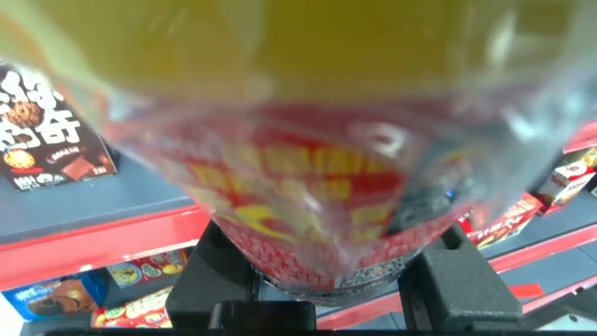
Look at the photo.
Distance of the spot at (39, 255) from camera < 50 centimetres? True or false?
true
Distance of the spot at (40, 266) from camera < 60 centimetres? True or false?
true
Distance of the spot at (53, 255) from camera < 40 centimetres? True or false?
true
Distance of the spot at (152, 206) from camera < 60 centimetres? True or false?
true
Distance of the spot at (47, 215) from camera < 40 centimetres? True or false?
true
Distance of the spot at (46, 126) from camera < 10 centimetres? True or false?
false
